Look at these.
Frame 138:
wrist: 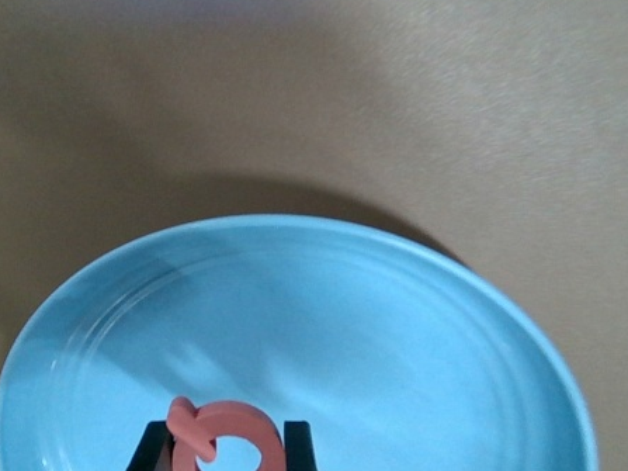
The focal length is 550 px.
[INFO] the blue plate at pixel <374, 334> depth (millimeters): 175
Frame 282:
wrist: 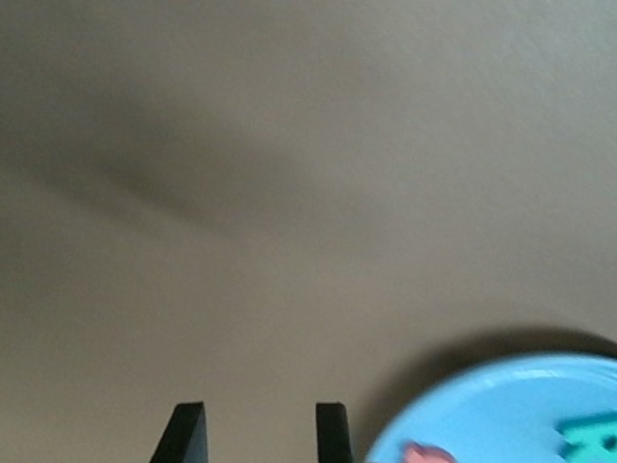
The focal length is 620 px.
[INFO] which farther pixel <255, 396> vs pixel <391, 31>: pixel <255, 396>
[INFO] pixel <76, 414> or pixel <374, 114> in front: pixel <374, 114>
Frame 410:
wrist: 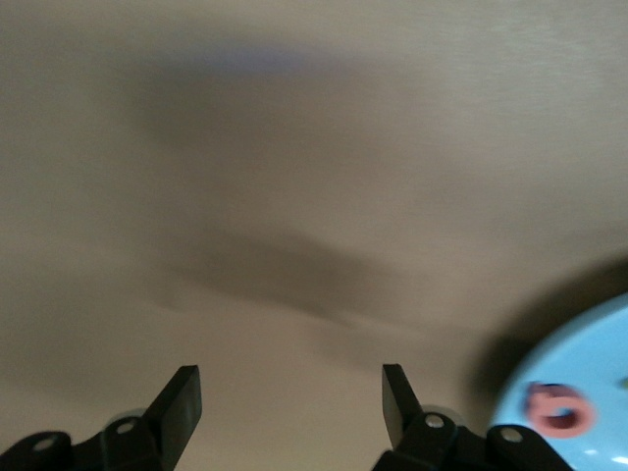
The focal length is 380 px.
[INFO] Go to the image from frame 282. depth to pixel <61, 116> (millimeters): 286
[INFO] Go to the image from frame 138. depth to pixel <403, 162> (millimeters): 162
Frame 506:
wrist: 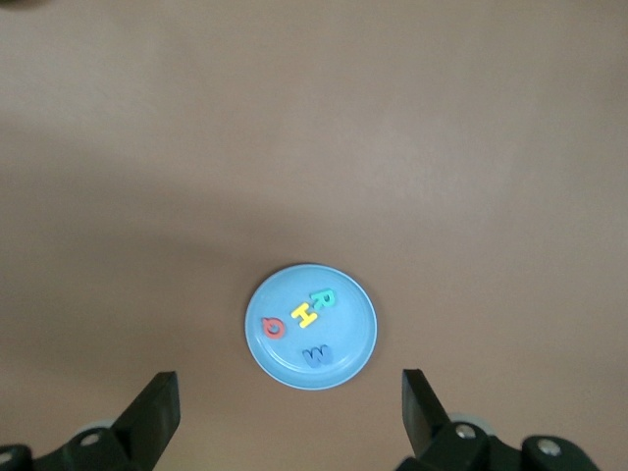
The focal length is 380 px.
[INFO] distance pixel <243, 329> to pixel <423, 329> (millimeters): 278
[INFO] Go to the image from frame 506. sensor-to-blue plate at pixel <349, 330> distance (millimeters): 583
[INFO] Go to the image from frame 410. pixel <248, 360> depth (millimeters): 225
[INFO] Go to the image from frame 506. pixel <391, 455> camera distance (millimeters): 613
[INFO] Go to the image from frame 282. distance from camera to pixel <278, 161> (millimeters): 287
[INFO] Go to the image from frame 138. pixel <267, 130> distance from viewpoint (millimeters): 159
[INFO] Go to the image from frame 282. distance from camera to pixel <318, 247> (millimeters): 303
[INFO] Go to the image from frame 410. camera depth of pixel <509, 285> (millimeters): 184
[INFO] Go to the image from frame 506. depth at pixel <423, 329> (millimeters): 581
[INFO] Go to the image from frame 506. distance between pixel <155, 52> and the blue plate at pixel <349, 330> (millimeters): 498
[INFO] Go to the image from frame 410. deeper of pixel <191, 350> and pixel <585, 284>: pixel <191, 350>
